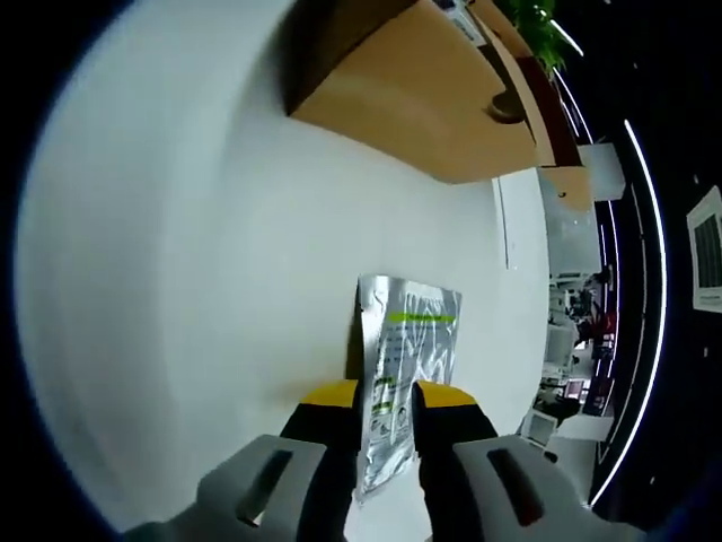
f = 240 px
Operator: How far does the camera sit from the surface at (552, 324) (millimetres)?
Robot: ~1948 mm
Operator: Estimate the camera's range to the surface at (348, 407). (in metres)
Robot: ~0.084 m
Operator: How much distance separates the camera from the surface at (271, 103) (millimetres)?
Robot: ~94 mm
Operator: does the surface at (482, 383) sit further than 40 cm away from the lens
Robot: No
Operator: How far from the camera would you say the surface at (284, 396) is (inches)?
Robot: ~3.9 in
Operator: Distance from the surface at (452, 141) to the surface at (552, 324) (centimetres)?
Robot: ~258.5 cm
